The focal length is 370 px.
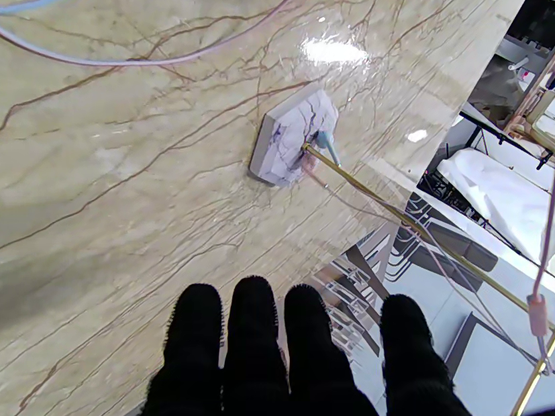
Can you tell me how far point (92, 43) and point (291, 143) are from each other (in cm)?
16.2

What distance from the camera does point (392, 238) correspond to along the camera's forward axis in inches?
38.78

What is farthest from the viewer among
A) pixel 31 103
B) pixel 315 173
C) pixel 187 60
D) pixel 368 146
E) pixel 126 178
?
pixel 368 146

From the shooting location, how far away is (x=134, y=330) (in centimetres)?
33.7

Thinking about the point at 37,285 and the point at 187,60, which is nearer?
the point at 187,60

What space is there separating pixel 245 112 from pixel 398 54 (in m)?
0.21

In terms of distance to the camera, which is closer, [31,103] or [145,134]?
[31,103]

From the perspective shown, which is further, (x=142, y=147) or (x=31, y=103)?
(x=142, y=147)

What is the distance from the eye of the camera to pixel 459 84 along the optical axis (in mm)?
606

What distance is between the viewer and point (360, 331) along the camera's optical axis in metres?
0.68

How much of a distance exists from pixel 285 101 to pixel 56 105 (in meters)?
0.16

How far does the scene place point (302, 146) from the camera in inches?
12.49

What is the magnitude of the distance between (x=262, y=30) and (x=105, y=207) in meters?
0.14

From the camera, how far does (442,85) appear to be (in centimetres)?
54.4

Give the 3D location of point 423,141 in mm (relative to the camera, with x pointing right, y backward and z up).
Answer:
(278, -664, 126)

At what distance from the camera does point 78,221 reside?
0.739 feet

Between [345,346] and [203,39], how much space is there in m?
0.57

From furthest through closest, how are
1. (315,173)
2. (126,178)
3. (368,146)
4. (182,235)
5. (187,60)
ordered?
(368,146)
(315,173)
(182,235)
(126,178)
(187,60)

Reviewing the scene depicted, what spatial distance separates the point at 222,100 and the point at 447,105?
529 millimetres

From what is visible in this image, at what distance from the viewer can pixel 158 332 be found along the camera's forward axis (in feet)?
1.20

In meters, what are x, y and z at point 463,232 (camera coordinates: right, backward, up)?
(0.580, -1.072, -0.076)

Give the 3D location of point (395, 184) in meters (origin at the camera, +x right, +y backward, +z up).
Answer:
(0.233, -0.695, 0.046)

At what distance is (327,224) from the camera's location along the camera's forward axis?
540mm
